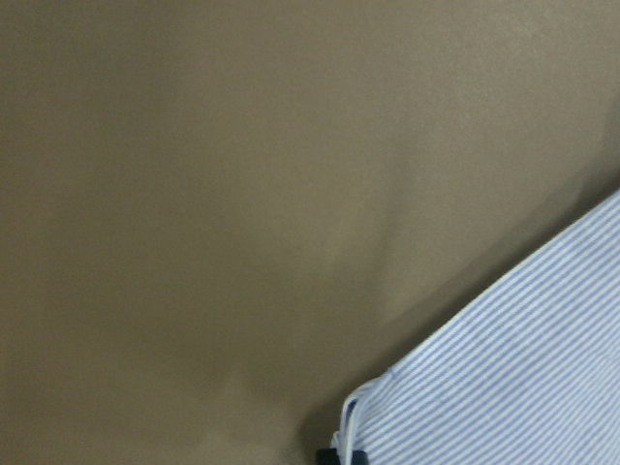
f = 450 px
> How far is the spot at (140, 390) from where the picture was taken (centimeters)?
Around 15.0 cm.
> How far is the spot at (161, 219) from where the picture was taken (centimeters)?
Around 15.2 cm.
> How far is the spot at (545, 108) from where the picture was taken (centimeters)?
Around 18.0 cm.
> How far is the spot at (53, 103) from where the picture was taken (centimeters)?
Around 14.6 cm.
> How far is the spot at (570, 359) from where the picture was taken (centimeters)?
Around 17.2 cm.
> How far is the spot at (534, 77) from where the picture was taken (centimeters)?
Around 18.0 cm.
